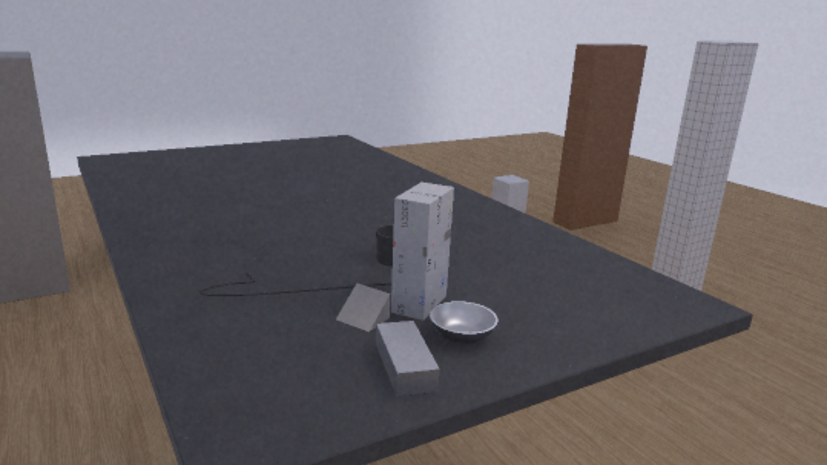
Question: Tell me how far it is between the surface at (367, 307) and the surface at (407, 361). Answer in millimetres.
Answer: ~177 mm

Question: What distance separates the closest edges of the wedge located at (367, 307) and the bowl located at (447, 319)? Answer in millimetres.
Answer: ~68 mm

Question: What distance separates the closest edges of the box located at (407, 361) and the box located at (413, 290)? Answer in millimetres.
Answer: ~65 mm

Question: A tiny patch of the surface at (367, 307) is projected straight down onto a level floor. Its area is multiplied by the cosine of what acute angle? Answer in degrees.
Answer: ~38°

